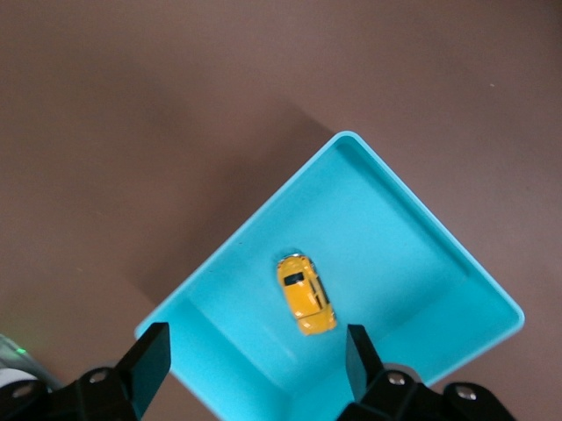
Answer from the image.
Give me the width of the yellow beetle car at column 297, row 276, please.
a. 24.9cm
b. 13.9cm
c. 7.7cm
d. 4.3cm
d. 4.3cm
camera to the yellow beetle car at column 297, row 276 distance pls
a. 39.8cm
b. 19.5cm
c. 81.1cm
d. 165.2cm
a. 39.8cm
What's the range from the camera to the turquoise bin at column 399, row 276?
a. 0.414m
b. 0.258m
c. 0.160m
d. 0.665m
a. 0.414m
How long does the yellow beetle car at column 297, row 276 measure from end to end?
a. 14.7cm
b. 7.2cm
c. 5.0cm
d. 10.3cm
d. 10.3cm
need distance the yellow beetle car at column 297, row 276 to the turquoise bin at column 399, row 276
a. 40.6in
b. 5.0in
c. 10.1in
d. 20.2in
b. 5.0in
